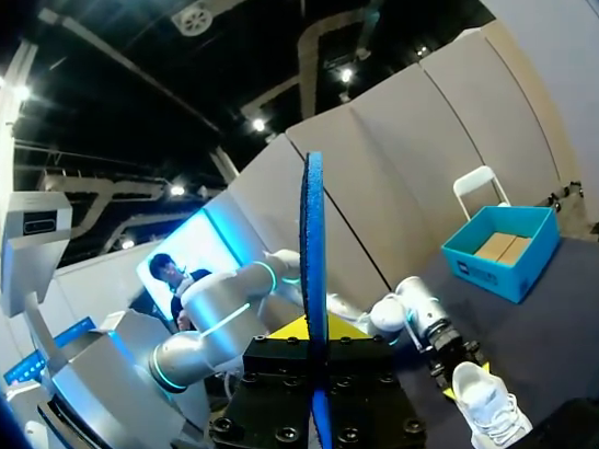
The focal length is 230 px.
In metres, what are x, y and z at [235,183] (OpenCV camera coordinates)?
(-0.588, -0.377, 2.049)

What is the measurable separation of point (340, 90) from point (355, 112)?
137.17 inches

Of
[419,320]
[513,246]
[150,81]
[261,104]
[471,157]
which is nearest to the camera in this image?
[419,320]

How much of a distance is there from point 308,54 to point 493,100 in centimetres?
367.7

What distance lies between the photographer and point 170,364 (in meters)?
0.380

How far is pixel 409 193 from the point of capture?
187.2 centimetres

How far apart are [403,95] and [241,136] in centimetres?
387.2

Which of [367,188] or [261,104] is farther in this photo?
[261,104]

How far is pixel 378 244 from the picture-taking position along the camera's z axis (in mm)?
1771

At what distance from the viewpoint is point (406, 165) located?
1.832 metres

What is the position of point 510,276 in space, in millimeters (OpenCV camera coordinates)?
(549, 135, 402)

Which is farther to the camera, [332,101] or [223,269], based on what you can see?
[332,101]

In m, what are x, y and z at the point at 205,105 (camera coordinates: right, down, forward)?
(-1.797, -2.203, 3.643)

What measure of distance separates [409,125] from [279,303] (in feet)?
6.866

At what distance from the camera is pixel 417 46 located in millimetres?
3494

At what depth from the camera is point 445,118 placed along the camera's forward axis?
159.8cm

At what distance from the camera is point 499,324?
0.406 meters

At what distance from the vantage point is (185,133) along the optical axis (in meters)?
3.900

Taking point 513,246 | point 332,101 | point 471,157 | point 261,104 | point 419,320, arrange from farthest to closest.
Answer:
point 332,101 > point 261,104 > point 471,157 > point 513,246 > point 419,320

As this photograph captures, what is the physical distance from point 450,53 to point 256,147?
443.8 centimetres

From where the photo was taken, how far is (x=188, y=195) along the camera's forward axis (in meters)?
4.894

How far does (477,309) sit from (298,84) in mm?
4940

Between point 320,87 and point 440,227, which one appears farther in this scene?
point 320,87
